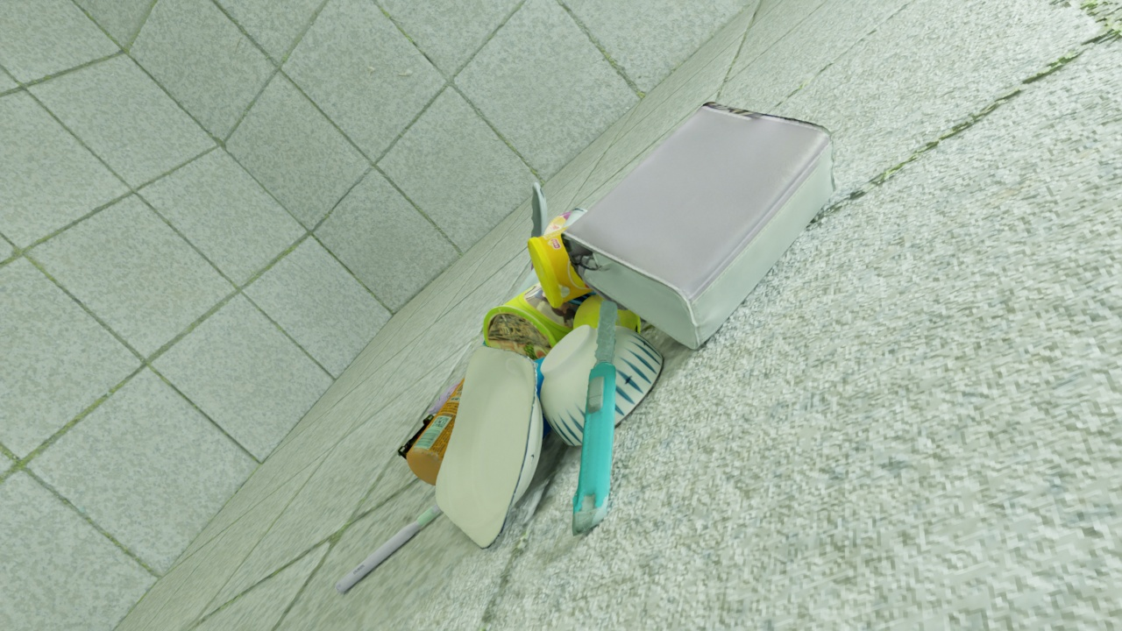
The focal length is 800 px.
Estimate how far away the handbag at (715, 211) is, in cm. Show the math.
Edge pixels: (810, 123), (640, 318)
Real size across the view ≈ 22.2 cm
Size in pixels = √((810 − 640)² + (318 − 123)²) = 259 px
Depth = focal length × real size / size in pixels = 800 × 22.2 / 259 = 68.6 cm
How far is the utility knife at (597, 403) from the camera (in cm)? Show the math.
Edge pixels: (616, 305), (586, 532)
Real size across the view ≈ 17.6 cm
Size in pixels = √((616 − 586)² + (532 − 305)²) = 229 px
Depth = focal length × real size / size in pixels = 800 × 17.6 / 229 = 61.5 cm
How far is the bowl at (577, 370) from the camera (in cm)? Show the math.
Edge pixels: (552, 429), (644, 338)
Real size across the view ≈ 11.4 cm
Size in pixels = √((644 − 552)² + (429 − 338)²) = 129 px
Depth = focal length × real size / size in pixels = 800 × 11.4 / 129 = 70.7 cm
